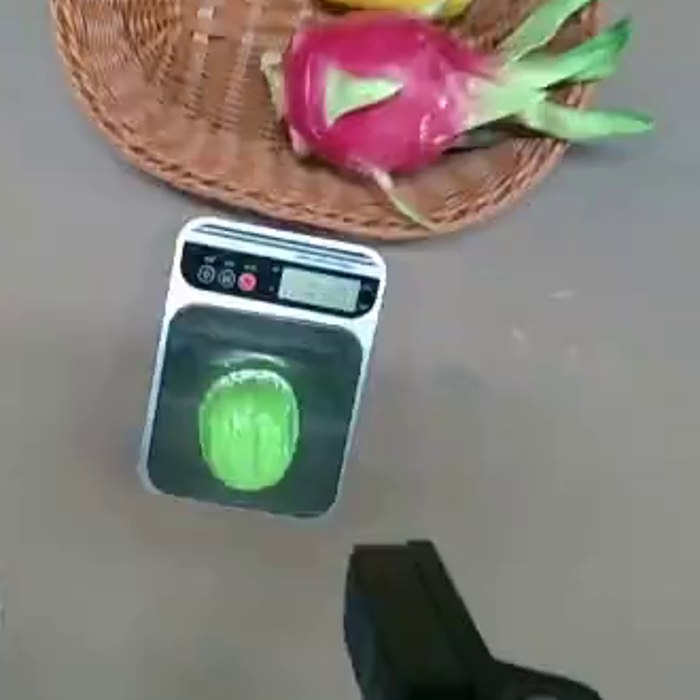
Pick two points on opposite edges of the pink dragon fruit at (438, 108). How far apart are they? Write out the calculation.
Physical span: about 19.9 cm
Edges: (292, 139), (614, 72)
Apparent span = sqrt((614 - 292)^2 + (139 - 72)^2) = 329 px
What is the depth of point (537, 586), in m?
0.626
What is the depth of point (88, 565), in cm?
63.2
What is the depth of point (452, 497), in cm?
61.6
